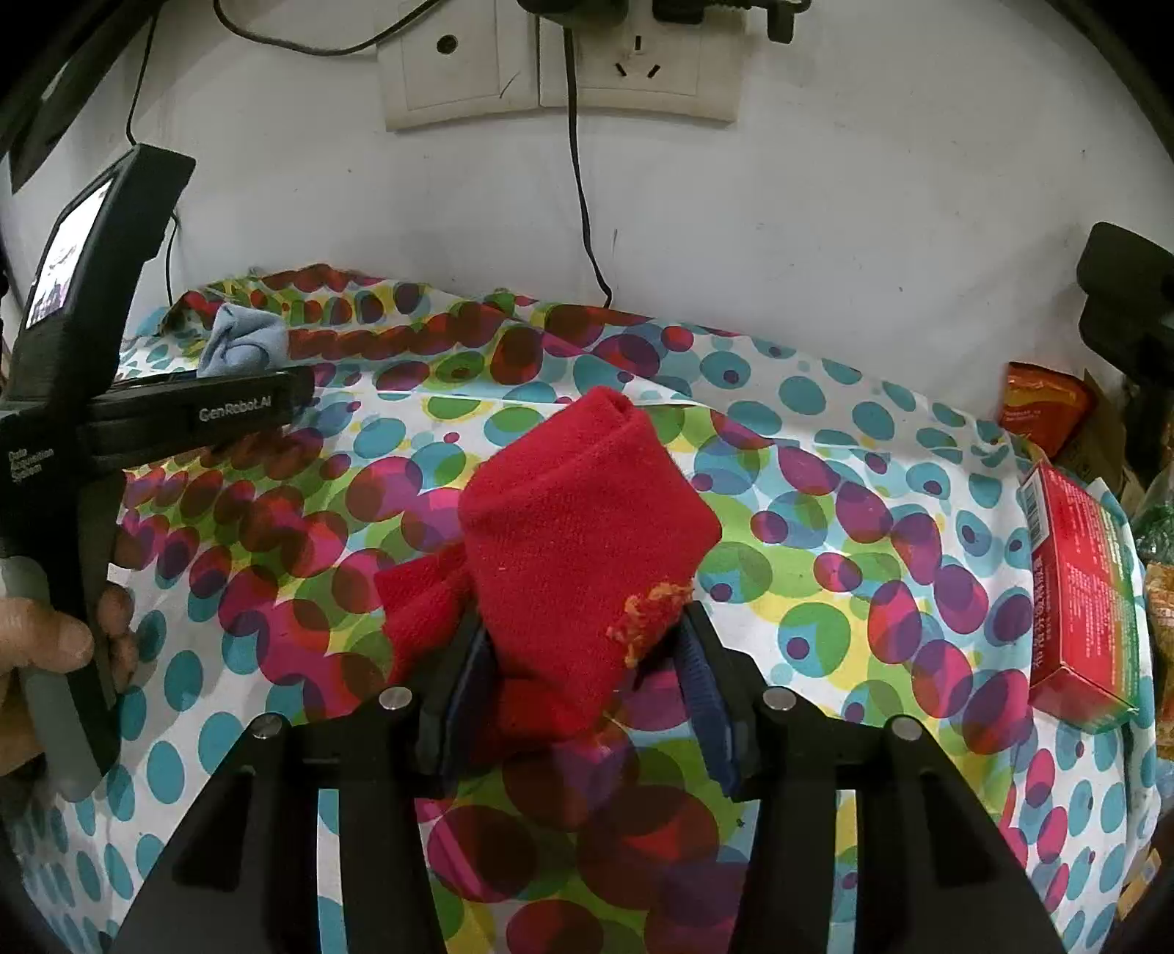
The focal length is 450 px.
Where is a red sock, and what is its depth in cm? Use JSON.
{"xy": [579, 557], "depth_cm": 8.8}
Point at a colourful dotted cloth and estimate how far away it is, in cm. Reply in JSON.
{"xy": [807, 514], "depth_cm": 15.0}
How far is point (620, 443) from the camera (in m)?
0.089
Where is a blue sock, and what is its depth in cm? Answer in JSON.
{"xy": [243, 340], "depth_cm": 16.0}
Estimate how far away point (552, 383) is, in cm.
19.2
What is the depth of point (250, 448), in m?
0.179
